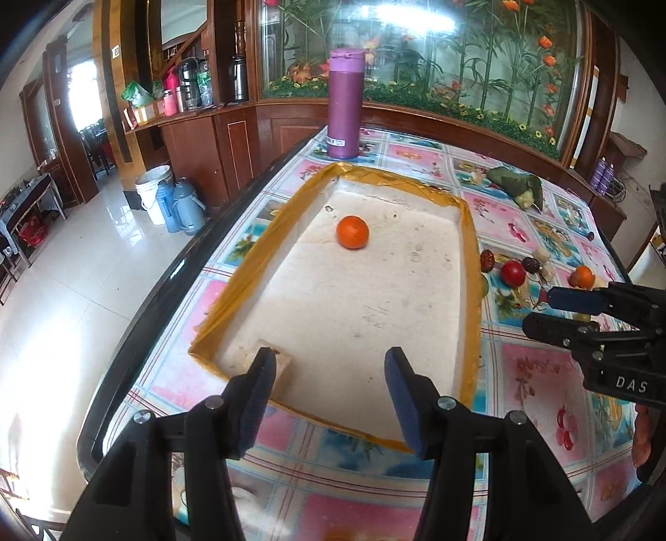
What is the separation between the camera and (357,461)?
139mm

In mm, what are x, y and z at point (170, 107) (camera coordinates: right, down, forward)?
(-988, -1121, 1071)

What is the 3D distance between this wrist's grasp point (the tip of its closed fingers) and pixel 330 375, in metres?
0.059

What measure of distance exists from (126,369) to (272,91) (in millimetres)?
1448

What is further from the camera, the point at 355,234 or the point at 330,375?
the point at 355,234

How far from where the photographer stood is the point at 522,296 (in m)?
0.237

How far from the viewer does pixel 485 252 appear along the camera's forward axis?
25.8cm

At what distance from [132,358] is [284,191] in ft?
0.943

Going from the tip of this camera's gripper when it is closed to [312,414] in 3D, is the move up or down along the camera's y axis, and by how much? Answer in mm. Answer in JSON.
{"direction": "down", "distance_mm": 53}

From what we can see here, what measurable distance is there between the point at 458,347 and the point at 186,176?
1711mm

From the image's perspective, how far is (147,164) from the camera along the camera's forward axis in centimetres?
140.8

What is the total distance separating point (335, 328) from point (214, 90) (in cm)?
157.0

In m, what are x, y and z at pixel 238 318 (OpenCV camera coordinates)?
(-0.073, 0.026, 0.197)

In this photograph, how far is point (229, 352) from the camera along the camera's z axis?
0.188 m

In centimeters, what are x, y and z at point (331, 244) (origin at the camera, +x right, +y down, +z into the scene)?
(0.3, -4.6, 27.2)

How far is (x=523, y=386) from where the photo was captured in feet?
0.552

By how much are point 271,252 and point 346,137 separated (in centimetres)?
31.4

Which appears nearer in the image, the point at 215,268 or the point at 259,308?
the point at 259,308

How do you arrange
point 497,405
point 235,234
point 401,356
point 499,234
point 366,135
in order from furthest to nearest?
point 366,135 > point 499,234 > point 235,234 > point 497,405 > point 401,356

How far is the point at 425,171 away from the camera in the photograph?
0.428 meters

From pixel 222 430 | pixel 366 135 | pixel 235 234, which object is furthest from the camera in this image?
pixel 366 135

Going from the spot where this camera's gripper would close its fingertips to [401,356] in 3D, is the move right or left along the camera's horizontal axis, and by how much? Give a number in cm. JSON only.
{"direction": "right", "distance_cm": 3.2}

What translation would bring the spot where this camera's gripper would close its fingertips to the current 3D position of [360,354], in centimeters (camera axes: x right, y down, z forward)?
(2.4, 1.8, 6.2)

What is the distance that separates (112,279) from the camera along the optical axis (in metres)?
1.220

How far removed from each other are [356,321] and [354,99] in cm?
38.6

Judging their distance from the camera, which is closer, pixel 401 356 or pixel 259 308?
pixel 401 356

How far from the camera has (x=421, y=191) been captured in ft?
0.987
